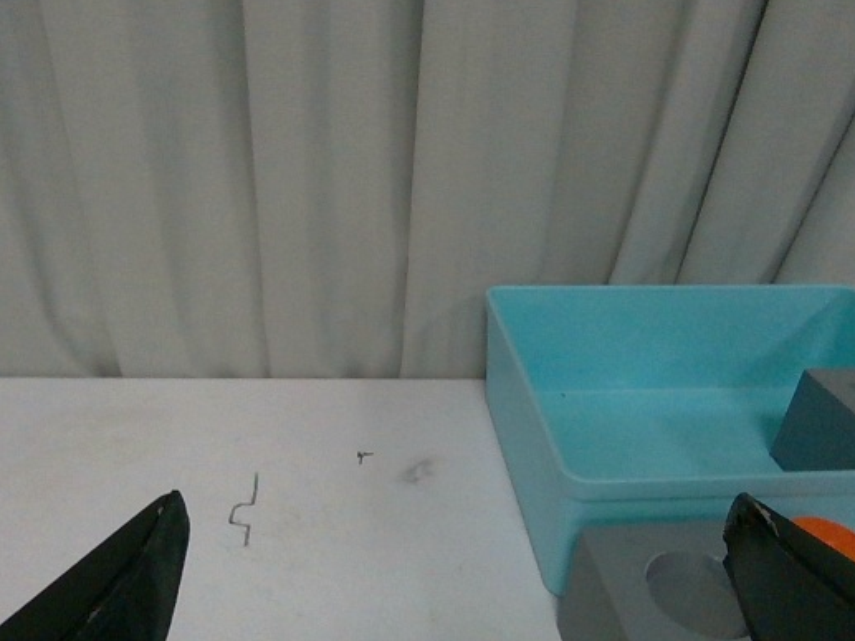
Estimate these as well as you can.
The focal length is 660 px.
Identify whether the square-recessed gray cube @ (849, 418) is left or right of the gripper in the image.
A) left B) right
B)
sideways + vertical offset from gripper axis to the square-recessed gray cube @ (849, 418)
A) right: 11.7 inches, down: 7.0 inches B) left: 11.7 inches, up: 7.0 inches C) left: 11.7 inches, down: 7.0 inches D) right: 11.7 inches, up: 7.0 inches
A)
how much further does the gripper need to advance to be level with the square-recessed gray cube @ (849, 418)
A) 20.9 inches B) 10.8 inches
B)
